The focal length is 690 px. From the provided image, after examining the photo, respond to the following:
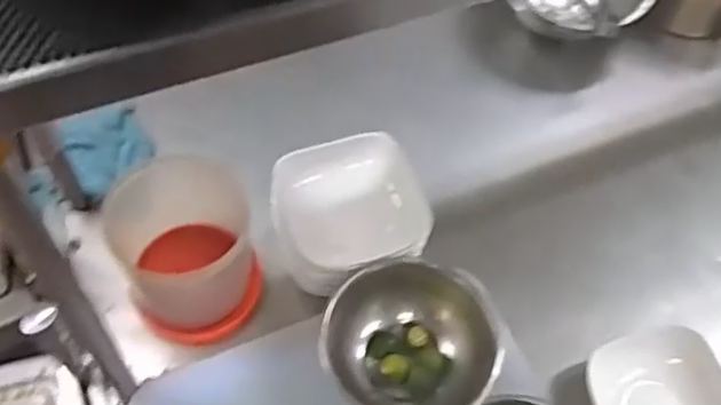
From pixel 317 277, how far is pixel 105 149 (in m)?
0.317

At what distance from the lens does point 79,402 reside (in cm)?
71.2

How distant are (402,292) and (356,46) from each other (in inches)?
19.58

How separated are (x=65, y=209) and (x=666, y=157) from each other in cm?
77.1

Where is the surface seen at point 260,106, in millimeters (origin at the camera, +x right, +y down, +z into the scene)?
(-148, -142, 1030)

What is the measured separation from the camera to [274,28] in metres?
0.360

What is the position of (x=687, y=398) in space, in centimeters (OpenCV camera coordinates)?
(33.9, 20.4, 72.2)

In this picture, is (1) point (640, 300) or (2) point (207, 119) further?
(2) point (207, 119)

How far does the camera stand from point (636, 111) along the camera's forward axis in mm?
1067

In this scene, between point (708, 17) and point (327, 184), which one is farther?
point (708, 17)

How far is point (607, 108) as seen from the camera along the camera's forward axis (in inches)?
40.91

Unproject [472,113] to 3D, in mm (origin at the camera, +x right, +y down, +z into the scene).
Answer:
(170, -135, 1059)

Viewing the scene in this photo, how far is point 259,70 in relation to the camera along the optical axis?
1.016 m

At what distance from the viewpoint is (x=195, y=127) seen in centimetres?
98.8

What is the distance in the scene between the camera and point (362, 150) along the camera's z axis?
0.767 meters

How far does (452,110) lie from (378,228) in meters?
0.392

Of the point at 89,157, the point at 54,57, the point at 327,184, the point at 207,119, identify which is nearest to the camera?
the point at 54,57

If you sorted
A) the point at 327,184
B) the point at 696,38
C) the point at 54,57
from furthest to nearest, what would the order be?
the point at 696,38, the point at 327,184, the point at 54,57

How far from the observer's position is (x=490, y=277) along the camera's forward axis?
835mm

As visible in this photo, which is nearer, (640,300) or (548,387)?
(548,387)

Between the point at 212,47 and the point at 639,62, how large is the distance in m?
0.874

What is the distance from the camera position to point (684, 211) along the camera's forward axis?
0.933m

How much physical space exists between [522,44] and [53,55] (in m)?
0.853
